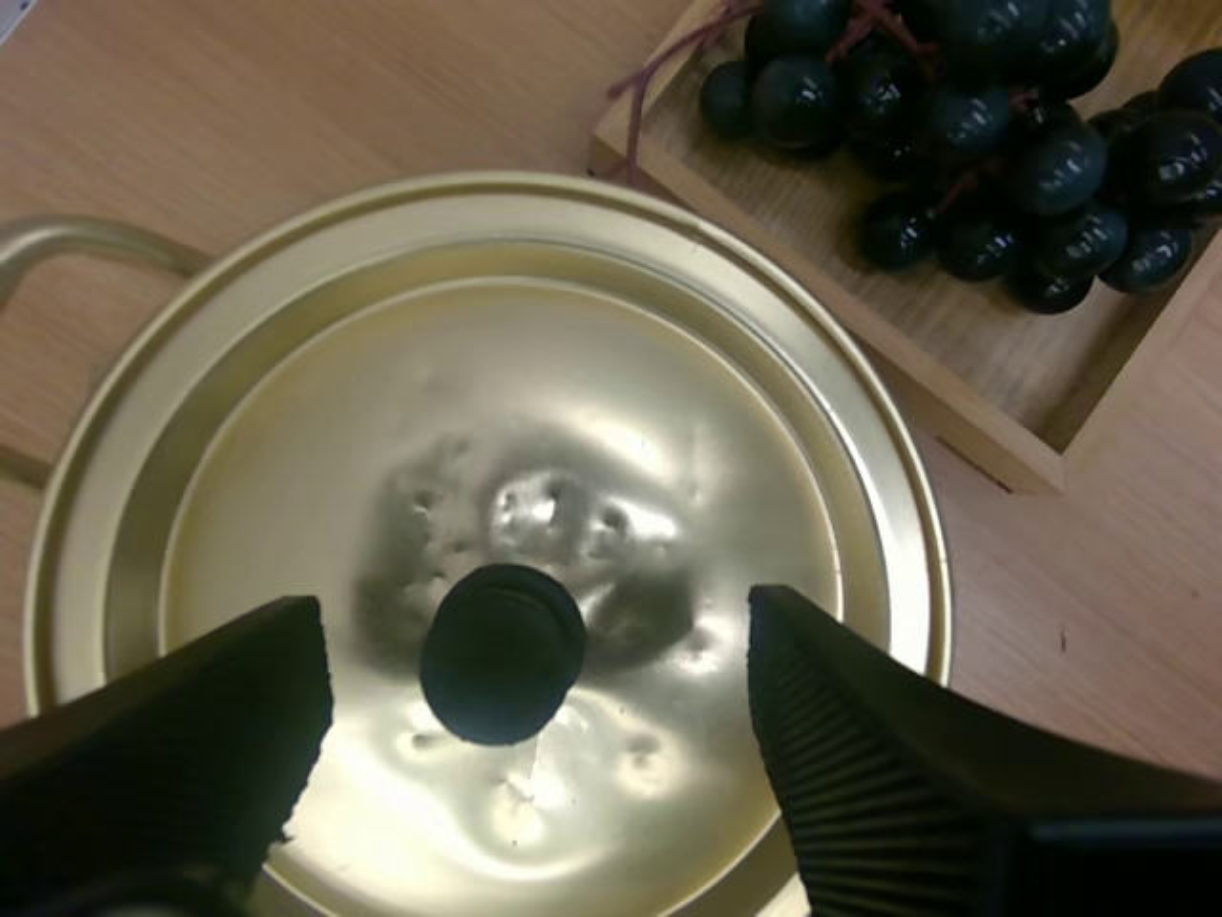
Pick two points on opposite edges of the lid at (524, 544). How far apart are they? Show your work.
Actual size: about 16.4 cm
Edges: (37, 544), (944, 544)
Apparent size = 944 - 37 = 907 px
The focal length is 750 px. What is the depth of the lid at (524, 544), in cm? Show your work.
Distance = focal length * actual size / apparent size = 750 * 16.4 / 907 = 13.6 cm
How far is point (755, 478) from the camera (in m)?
0.144
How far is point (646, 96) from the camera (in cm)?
19.3
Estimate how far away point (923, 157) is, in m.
0.177
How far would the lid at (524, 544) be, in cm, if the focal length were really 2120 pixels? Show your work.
Distance = focal length * actual size / apparent size = 2120 * 16.4 / 907 = 38.3 cm
